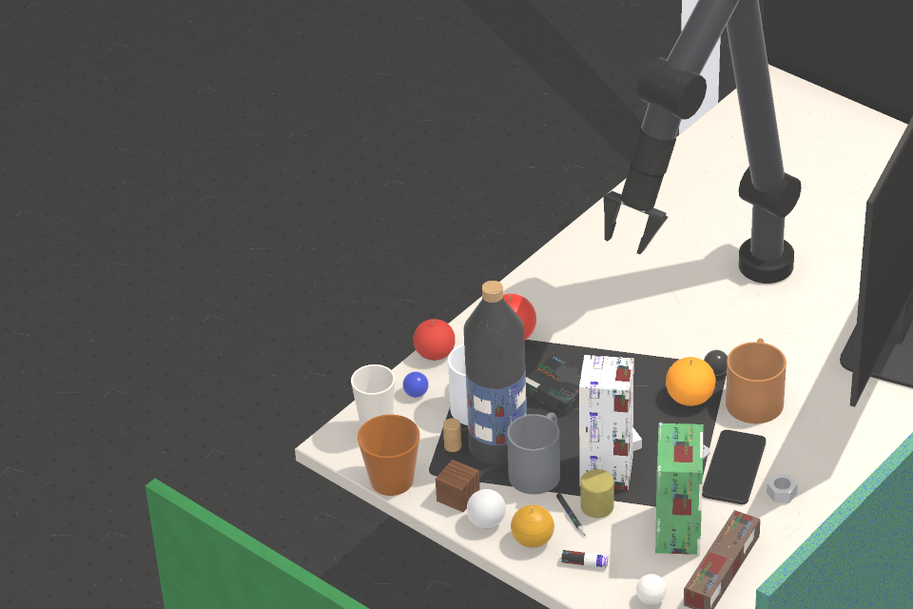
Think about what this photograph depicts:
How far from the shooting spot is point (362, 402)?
3.984m

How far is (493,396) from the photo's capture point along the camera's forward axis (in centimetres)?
389.9

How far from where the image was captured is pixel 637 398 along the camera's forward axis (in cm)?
408.9

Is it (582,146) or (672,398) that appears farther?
(582,146)

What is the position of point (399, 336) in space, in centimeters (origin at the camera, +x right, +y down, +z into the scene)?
(-11.2, 6.3, 531.0)

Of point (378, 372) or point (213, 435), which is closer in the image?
point (378, 372)

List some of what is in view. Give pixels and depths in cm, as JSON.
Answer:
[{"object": "ball", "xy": [416, 384], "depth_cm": 408.3}, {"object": "cube", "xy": [456, 485], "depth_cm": 389.6}]

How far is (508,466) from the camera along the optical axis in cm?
395.3

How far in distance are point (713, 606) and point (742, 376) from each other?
46.4cm

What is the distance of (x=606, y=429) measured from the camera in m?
3.865

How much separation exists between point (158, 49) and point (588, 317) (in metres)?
2.130

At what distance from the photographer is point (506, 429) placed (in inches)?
155.35

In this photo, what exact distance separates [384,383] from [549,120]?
1.900 m

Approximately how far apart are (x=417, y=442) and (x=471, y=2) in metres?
2.446

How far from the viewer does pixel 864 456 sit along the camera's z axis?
3978 mm

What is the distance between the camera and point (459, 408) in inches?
159.14

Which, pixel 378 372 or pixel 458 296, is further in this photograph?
pixel 458 296

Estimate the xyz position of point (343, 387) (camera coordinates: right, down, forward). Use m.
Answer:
(-0.219, 0.162, 5.203)
